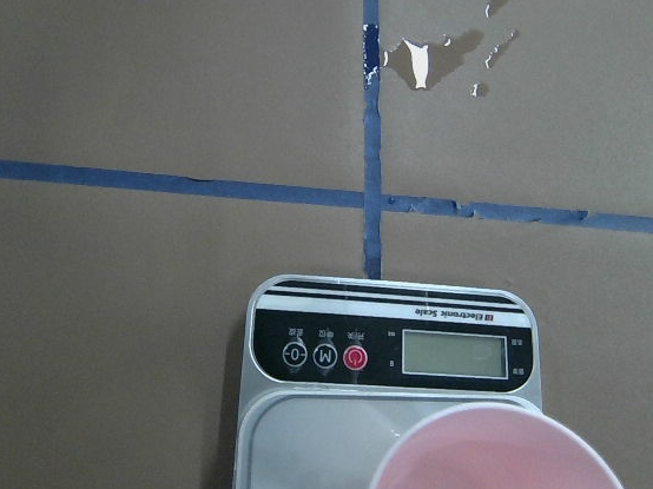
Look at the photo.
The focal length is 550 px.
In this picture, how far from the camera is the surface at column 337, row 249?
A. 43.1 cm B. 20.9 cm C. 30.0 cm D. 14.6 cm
C
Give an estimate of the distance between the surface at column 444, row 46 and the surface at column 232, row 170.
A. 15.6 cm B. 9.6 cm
A
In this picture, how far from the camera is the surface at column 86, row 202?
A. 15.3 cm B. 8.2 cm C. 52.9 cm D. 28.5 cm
D
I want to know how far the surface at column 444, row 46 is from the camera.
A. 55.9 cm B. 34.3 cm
B
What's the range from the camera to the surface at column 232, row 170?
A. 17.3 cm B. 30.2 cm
B
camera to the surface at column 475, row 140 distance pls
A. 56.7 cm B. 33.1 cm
B
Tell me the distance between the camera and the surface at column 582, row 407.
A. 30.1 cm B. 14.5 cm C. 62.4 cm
A
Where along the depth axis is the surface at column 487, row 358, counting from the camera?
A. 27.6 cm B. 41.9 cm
A
